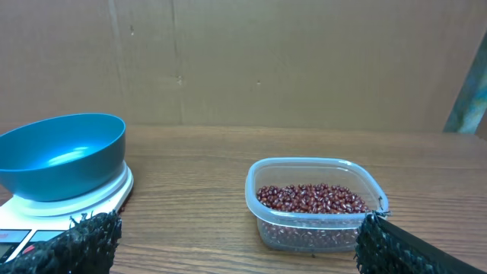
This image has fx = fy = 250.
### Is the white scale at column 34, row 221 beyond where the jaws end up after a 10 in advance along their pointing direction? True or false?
False.

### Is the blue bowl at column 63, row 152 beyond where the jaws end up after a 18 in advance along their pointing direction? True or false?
False.

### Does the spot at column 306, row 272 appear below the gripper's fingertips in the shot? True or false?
True.

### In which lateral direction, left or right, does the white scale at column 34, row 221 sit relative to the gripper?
left

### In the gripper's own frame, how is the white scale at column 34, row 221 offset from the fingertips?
Left 10.2 in; down 6.0 in; forward 6.3 in.

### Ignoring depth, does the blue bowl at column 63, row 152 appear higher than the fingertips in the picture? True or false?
True.

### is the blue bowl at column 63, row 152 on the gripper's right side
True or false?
False.

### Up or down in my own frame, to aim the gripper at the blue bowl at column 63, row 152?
Down.

